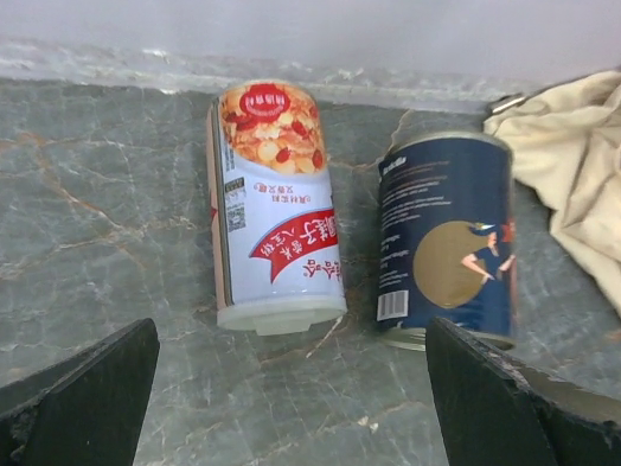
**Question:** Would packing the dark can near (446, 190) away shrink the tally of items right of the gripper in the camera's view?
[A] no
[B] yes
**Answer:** B

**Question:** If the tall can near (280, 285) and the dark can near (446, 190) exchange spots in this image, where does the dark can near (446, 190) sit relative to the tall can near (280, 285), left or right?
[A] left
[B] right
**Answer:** A

